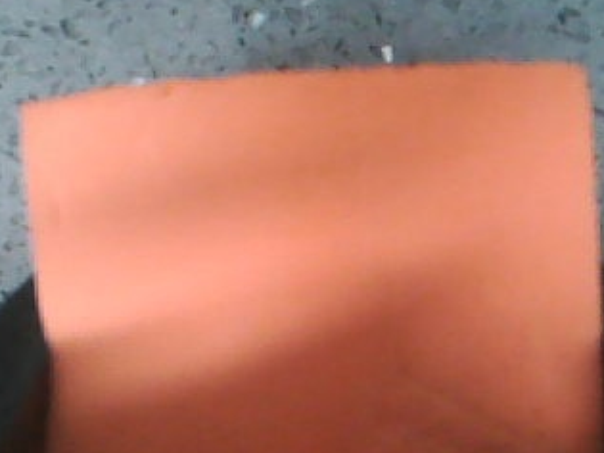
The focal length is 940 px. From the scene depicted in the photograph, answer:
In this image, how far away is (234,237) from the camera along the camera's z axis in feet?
0.303

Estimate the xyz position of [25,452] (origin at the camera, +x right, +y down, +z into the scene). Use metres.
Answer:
(-0.024, 0.019, 0.088)

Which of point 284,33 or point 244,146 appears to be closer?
point 244,146

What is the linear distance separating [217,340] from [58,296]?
0.053ft

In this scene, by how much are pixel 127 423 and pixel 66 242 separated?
1.8cm

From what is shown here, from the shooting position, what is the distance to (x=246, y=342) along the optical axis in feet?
0.302

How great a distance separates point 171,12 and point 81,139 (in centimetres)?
7.2

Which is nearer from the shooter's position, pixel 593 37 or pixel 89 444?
pixel 89 444

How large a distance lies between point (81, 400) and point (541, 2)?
0.353ft

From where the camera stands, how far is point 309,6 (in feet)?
0.525

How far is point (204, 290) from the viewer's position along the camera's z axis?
9.2cm

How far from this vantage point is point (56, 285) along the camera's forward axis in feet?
0.307

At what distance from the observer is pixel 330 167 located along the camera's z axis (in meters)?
0.092

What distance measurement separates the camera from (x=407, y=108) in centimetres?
9.3

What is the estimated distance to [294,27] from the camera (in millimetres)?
160

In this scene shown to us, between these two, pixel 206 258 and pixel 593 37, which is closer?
pixel 206 258

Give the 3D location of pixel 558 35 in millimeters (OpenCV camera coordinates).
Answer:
(45, -33, 160)

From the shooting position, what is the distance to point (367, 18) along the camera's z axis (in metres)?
0.160

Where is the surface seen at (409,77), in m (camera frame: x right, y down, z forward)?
(0.011, -0.015, 0.093)

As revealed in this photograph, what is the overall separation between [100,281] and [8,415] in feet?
0.049

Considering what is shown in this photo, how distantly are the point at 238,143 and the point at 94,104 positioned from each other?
0.015 metres
